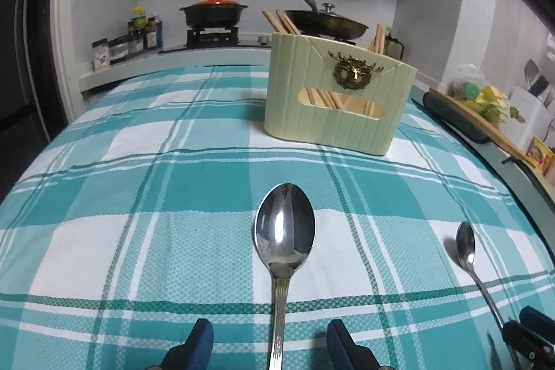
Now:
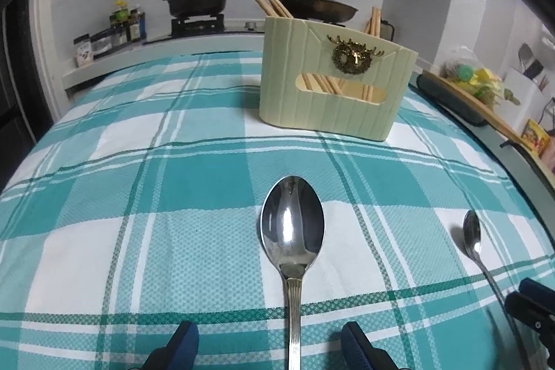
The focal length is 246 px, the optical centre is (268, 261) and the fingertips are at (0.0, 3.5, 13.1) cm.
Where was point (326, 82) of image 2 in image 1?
[329, 97]
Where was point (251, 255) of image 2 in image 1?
[244, 255]
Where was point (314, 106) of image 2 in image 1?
[315, 120]
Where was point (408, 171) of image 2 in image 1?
[405, 185]
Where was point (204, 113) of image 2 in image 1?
[212, 123]
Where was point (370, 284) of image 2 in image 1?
[357, 287]
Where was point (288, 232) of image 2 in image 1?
[279, 234]
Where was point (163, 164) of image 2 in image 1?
[170, 168]
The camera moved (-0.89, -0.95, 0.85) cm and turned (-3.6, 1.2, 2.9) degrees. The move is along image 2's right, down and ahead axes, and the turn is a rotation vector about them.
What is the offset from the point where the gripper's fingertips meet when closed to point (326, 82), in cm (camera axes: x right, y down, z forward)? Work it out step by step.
Match in image 1: (329, 97)
Lens distortion: too large to triangulate
Depth ≈ 19.0 cm
Right of the camera ≈ 5.7 cm
Down from the camera ≈ -17.6 cm
From the fingertips = (right, down, depth) - fingertips = (5.7, -17.6, 19.0) - (0.0, 3.5, 13.1) = (5.7, -21.1, 5.9) cm
Between the fingers? no
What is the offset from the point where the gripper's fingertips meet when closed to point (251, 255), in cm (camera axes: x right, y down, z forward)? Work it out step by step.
Match in image 1: (244, 255)
Lens distortion: small
Corrected for the turn = (244, 255) rotated by (3.6, -1.2, -2.9) degrees = (238, 241)
Disparity in y = 241 - 255 = -14 px
Pixels from centre = 241 - 261 = -20 px
Depth = (focal length * move down - pixels from centre * move ahead) / disparity = (246 * (-0.95) - (-20) * 0.85) / (-14) = (-233.7 - (-17)) / (-14) = -216.7 / (-14) = 15.5 cm
Right of the camera = (x - centre x) * depth / focal length = (251 - 268) * 15.5 / 246 = -1.1 cm
Down from the camera = (y - centre y) * depth / focal length = (255 - 261) * 15.5 / 246 = -0.4 cm
From the fingertips = (right, down, depth) - fingertips = (-1.1, -0.4, 15.5) - (0.0, 3.5, 13.1) = (-1.1, -3.9, 2.4) cm
Between the fingers? no
